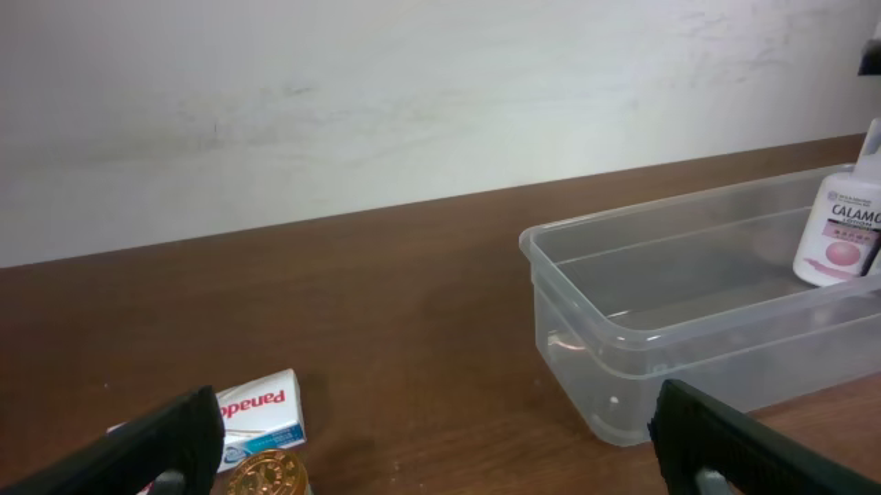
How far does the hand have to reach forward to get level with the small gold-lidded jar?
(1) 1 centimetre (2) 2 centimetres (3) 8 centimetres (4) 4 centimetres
3
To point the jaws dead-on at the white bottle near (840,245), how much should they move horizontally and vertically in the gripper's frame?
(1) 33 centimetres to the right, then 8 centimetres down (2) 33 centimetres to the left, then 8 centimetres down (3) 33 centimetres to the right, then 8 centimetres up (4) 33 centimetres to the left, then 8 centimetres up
1
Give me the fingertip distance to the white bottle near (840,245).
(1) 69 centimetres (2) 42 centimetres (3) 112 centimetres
2
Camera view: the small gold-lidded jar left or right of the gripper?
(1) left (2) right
1
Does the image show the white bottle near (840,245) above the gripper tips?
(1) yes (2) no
1
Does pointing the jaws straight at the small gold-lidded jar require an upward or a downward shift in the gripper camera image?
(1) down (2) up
1
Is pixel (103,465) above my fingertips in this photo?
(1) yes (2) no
2
